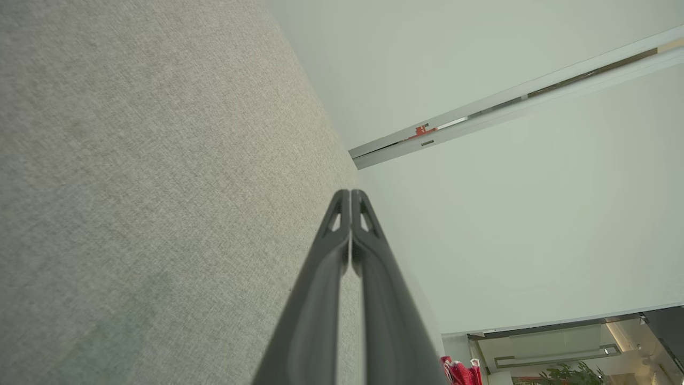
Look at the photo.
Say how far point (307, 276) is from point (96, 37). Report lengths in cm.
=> 18.4
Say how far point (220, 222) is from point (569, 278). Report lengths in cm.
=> 120.7
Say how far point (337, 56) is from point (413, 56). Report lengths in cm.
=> 18.8
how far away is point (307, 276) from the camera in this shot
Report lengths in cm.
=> 6.4
